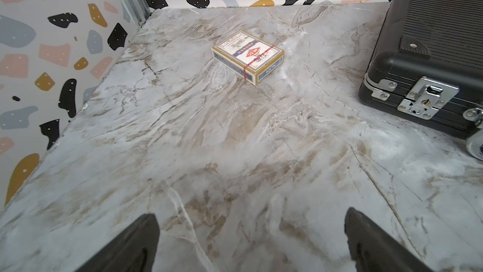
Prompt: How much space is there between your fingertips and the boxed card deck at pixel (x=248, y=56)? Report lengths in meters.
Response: 0.20m

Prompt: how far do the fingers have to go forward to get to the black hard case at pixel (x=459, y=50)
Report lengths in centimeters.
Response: 11cm

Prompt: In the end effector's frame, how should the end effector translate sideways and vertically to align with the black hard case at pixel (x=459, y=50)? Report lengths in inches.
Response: 7in right, then 2in up

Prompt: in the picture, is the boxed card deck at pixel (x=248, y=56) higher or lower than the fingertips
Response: higher

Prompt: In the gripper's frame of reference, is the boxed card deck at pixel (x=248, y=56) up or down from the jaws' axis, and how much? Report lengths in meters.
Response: 0.03m up

